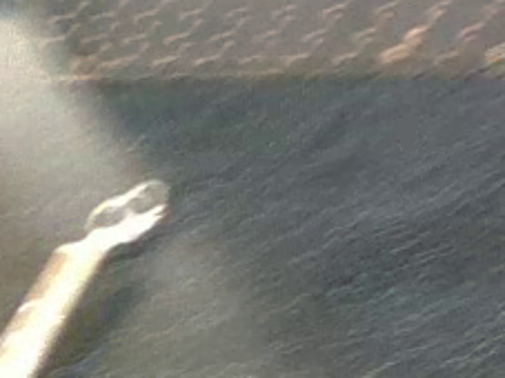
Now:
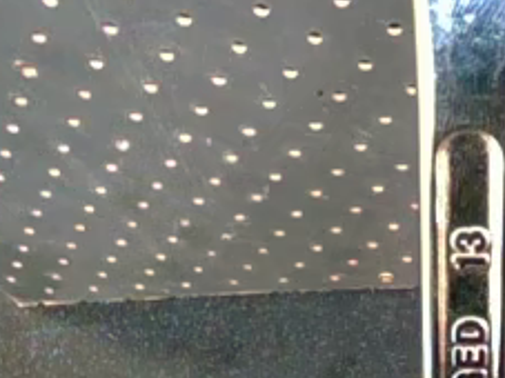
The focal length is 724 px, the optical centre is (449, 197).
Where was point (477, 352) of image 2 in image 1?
moved
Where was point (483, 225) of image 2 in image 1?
moved
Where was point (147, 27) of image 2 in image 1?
out of view
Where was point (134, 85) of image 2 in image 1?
out of view
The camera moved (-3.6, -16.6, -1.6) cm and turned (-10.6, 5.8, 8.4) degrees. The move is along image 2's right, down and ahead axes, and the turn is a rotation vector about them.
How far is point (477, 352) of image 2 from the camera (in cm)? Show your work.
Match in image 1: it moved, so can't triangulate
Depth by eye ≈ 8.1 cm
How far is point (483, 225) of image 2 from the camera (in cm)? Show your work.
Match in image 1: it moved, so can't triangulate
Depth by eye ≈ 7.6 cm
